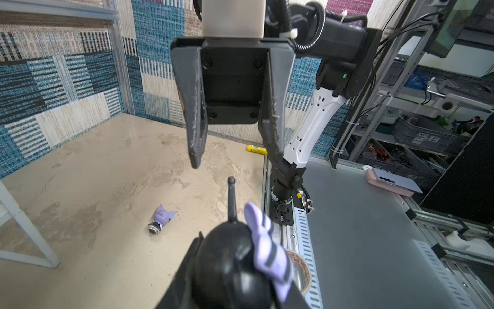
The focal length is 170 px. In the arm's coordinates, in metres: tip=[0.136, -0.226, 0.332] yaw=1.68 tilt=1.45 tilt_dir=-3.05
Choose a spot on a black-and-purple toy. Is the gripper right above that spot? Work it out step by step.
Black-and-purple toy: pixel (229, 257)
Spot straight below the gripper: (235, 249)
Offset right in the image ≈ -0.006 m
Offset up in the image ≈ -0.019 m
Image right, in the arm's axes = (cos(yaw), sin(yaw)) = (cos(1.68), sin(1.68)) = (-0.109, 0.994)
Image up, in the arm's axes = (-sin(yaw), cos(yaw)) = (-0.994, -0.109)
Move = offset right × image right + offset up × image up = -0.006 × (-0.109, 0.994) + (-0.019) × (-0.994, -0.109) = (0.020, -0.004) m
New position = tip + move = (0.136, -0.226) + (0.020, -0.004) = (0.156, -0.230) m
Length of the move = √(0.020² + (-0.004)²) = 0.02040 m
Lined up (within 0.02 m)? 0.02040 ≥ 0.02, so no
